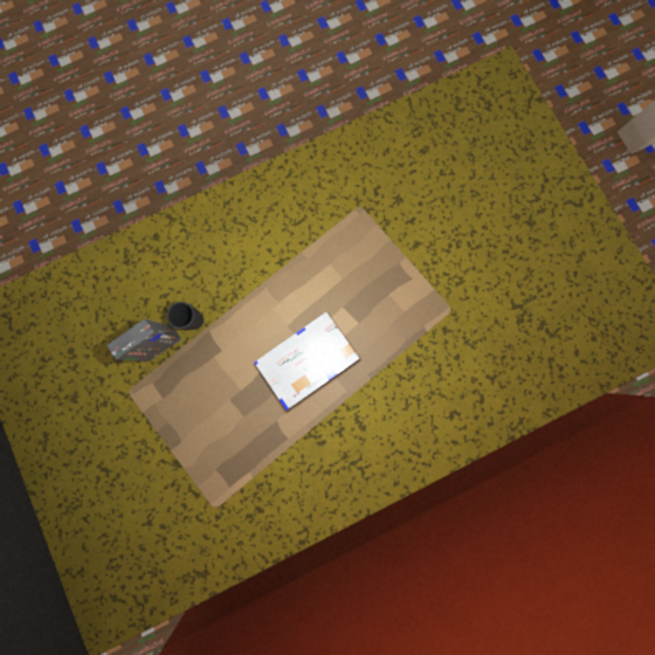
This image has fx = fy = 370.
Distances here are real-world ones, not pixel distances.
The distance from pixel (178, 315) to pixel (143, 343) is 111 mm.
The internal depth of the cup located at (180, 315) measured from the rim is 81 mm.
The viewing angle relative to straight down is 7 deg.
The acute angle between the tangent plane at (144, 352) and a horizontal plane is 90 deg.
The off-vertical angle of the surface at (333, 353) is 90 deg.
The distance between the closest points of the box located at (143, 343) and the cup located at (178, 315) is 20 mm.
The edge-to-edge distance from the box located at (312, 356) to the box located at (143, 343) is 192 mm.
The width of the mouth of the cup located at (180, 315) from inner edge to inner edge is 52 mm.
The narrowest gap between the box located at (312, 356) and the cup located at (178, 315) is 154 mm.
